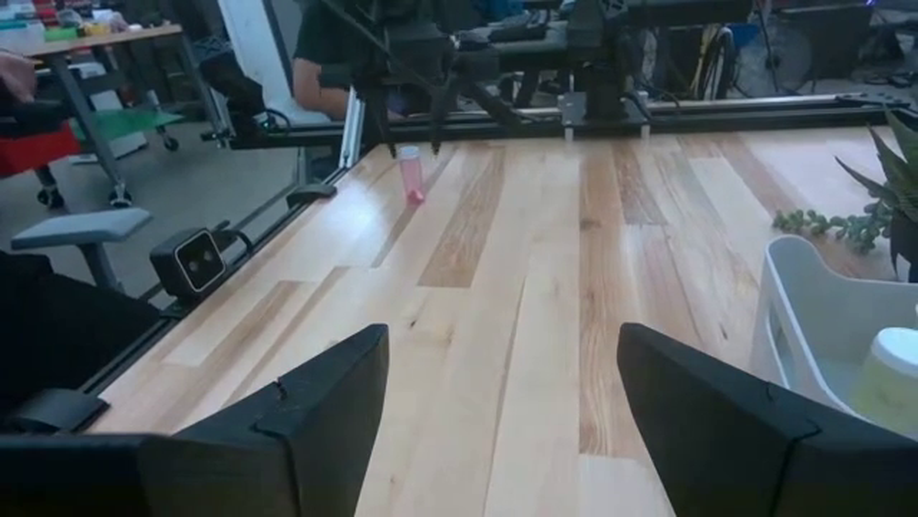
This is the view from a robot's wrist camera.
**How far left or right of the fingertips is the plant @ 894,194?**
Right 27.1 cm

**how far is the plant @ 894,194 in front of gripper along the direction its pointing**
~20.3 cm

